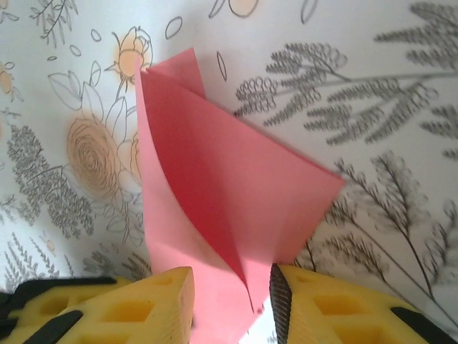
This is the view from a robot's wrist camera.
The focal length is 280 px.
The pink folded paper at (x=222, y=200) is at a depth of 4 inches.
